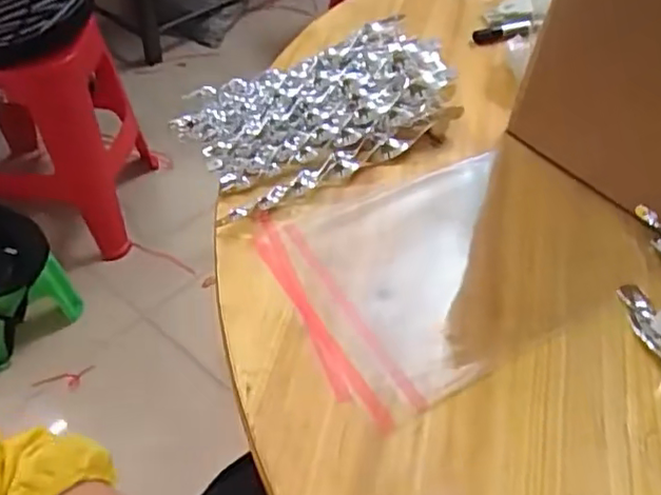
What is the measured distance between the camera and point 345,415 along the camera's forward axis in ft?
1.596

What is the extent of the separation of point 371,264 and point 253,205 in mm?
128

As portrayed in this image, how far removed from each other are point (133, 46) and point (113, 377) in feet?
3.821

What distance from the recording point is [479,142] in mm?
713

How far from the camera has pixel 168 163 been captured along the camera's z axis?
195.7 centimetres

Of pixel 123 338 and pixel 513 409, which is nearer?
pixel 513 409

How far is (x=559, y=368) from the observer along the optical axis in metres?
0.531

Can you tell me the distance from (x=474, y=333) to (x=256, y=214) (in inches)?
9.04

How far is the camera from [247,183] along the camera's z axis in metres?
0.636

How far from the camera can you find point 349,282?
561 millimetres

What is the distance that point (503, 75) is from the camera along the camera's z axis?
81.3 centimetres

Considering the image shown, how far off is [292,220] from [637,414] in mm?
343

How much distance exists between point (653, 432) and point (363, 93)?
0.434 metres

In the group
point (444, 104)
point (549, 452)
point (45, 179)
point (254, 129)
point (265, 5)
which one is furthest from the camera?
point (265, 5)

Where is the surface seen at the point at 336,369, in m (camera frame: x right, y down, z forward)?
(0.005, 0.096, 0.512)

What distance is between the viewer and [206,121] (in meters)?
0.643

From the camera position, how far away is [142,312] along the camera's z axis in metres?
1.511

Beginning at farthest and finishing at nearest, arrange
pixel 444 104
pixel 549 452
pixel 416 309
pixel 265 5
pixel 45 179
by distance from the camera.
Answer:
1. pixel 265 5
2. pixel 45 179
3. pixel 444 104
4. pixel 416 309
5. pixel 549 452

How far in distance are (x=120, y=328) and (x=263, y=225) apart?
3.281 feet

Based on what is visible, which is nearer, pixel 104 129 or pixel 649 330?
pixel 649 330

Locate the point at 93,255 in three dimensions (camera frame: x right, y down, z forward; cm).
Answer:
(-55.7, 1.8, 154.9)

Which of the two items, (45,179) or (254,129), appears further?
(45,179)

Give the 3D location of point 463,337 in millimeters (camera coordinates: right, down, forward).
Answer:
(111, 75, 537)
